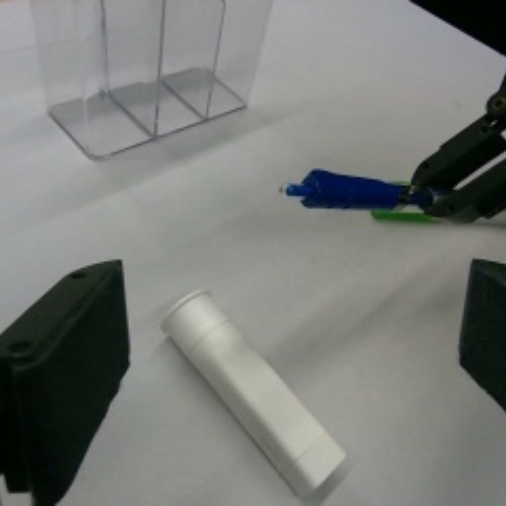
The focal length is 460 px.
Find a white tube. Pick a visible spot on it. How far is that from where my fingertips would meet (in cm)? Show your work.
Where the fingertips would meet: pixel (300, 279), depth ≈ 11.2 cm
White tube: pixel (294, 441), depth ≈ 16.8 cm
Forward = object depth − fingertip depth = 16.8 − 11.2 = 5.6 cm
Right of the fingertips ≈ 0.3 cm
Down from the fingertips ≈ 6.3 cm
Distance = √(forward² + right² + down²) = √(5.6² + 0.3² + 6.3²) = 8.4 cm
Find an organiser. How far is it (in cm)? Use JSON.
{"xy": [148, 62], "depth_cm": 24.1}
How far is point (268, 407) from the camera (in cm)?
17.3
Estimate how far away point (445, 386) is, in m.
0.22
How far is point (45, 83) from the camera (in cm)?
26.6
